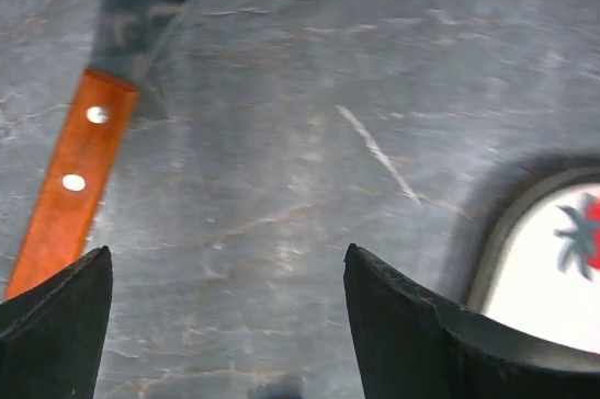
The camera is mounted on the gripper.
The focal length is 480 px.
Give me the side offset to the strawberry-print tray at (585, 275), measured from the fingertips.
Right: 7.8 inches.
Advance the TCP 3 inches along its approach direction: would it remain short of the strawberry-print tray at (585, 275)? Reply YES or NO.
NO.
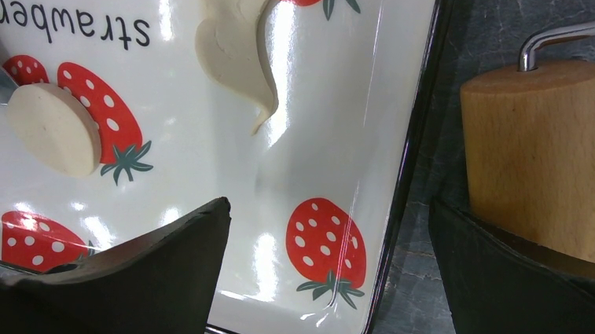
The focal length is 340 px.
Give me the side offset to the wooden rolling pin at (535, 108), measured from the fingertips.
Right: 2.2 inches.
Advance the TCP 1 inch along its approach direction: would it remain short of the strawberry-print tray at (311, 178)? Reply YES or NO.
NO.
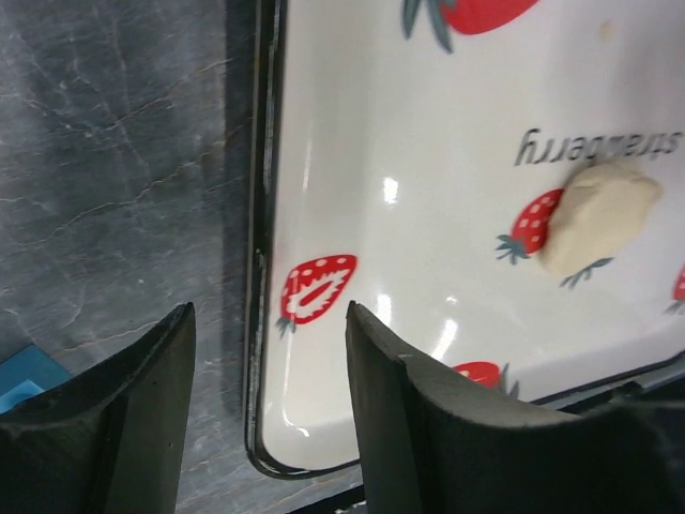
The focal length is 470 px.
Give me the side offset to the blue toy brick at (29, 374), measured from the fingertips.
Left: 3.1 inches.
Advance the TCP 2 inches along its approach direction: would it remain short of the dough at (609, 197)? Reply YES or NO.
YES.
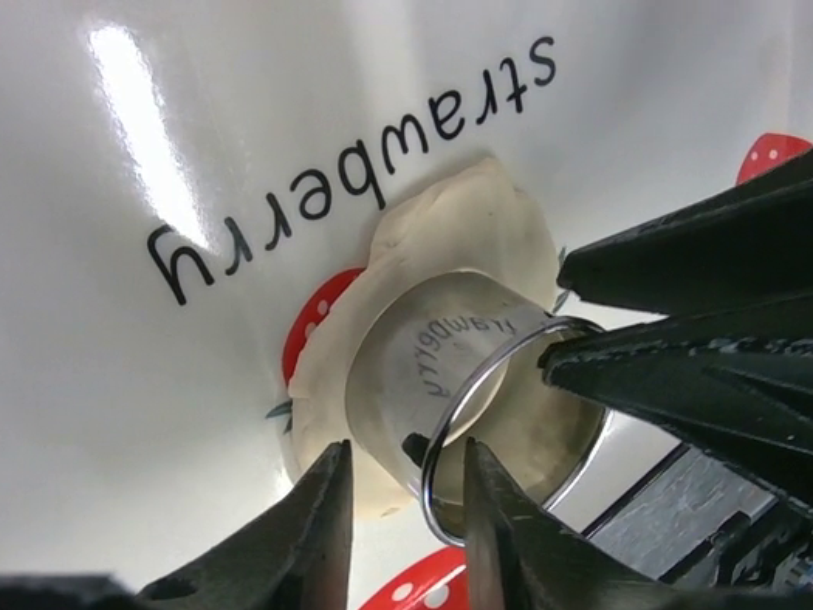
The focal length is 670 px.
Give me the side offset to the dough at (468, 225), measured from the fingertips.
Right: 0.6 inches.
Advance the TCP 3.2 inches along its approach direction: would it remain short of the dough at (468, 225)? Reply YES or NO.
NO.
